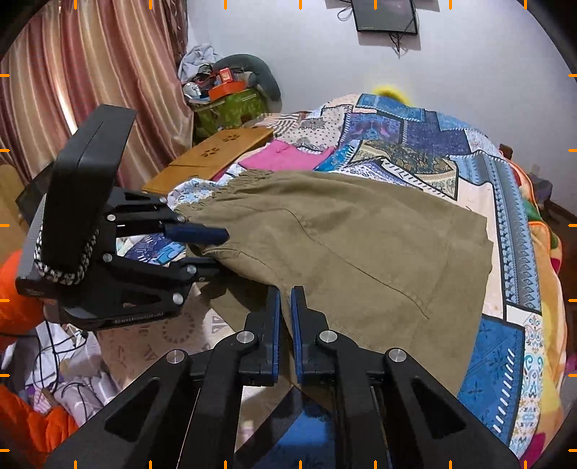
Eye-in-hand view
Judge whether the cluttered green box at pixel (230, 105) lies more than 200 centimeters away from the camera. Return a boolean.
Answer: false
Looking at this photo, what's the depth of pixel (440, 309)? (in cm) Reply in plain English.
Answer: Somewhere near 15.1 centimeters.
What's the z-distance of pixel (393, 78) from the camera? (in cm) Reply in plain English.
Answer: 103.5 centimeters or so.
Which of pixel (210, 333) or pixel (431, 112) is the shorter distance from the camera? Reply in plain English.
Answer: Going with pixel (210, 333).
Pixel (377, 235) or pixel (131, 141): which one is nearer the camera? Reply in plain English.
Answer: Pixel (377, 235), by the look of it.
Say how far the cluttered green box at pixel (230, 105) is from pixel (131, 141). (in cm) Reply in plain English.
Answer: Somewhere around 76.9 centimeters.
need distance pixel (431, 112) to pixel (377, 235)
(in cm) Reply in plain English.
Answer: roughly 73.5 centimeters
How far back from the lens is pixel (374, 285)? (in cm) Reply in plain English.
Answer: Maybe 16.4 centimeters.
